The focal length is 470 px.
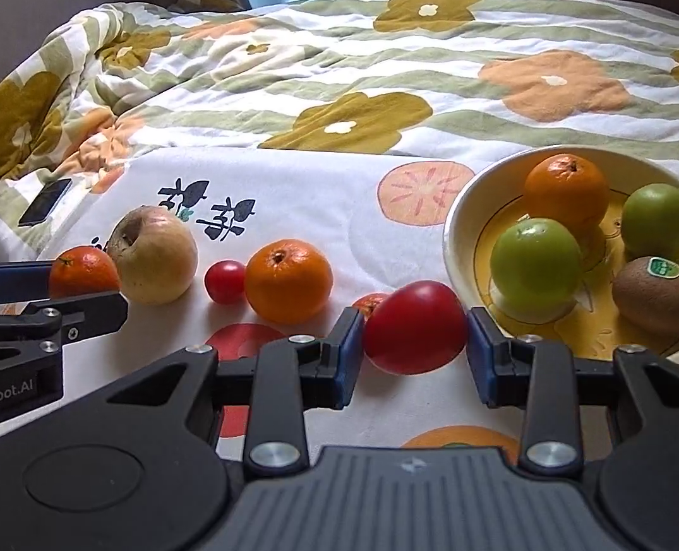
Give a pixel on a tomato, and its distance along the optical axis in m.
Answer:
[416, 325], 0.128 m

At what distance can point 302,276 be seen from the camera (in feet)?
0.955

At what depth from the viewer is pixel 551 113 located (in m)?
0.702

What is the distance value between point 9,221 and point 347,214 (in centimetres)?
80.9

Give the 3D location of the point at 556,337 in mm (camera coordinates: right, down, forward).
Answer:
(127, 40, 258)

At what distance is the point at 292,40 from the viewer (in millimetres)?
1073

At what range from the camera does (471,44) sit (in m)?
0.905

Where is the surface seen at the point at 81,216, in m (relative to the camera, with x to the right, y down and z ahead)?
(-0.274, -0.051, 0.440)

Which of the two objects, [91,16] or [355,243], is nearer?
[355,243]

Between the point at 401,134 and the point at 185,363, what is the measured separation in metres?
0.673

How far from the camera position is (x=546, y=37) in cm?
87.0

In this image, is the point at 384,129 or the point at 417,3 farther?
the point at 417,3

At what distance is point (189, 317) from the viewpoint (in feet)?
1.102

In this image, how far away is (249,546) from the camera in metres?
0.047

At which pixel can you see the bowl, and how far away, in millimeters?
(462, 223), 304 millimeters

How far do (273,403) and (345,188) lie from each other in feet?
1.089

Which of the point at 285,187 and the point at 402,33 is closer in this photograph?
the point at 285,187

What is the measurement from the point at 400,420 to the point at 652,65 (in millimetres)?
930

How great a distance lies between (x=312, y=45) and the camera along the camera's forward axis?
3.412 ft
